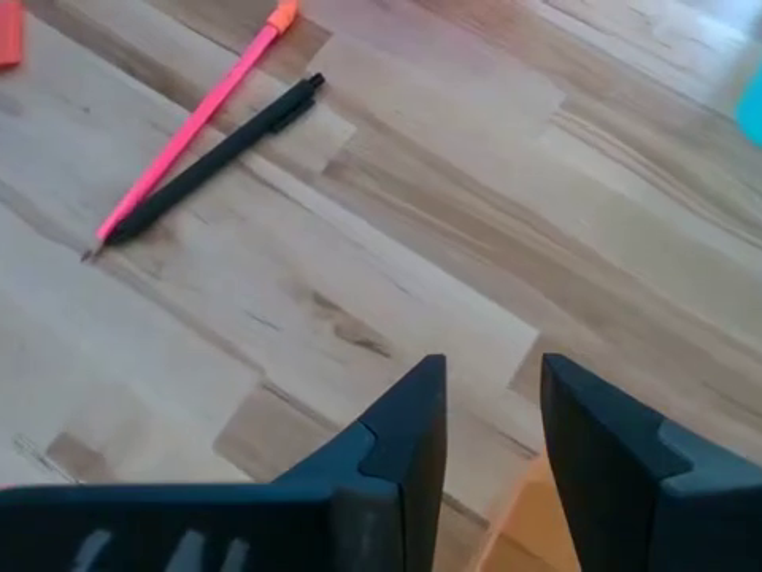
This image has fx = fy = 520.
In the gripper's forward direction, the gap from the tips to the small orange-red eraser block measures 241 millimeters.
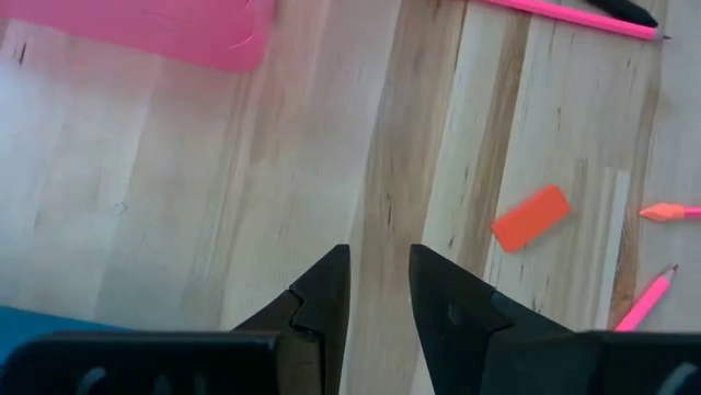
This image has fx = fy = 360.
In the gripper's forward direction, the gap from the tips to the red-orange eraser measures 115 millimeters.
